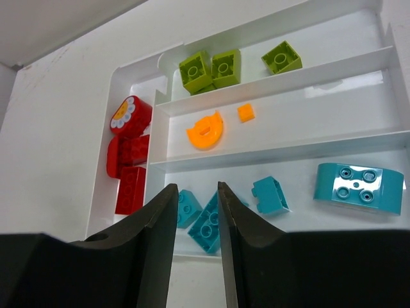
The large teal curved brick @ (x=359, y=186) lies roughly 0.130 metres from the fingertips.
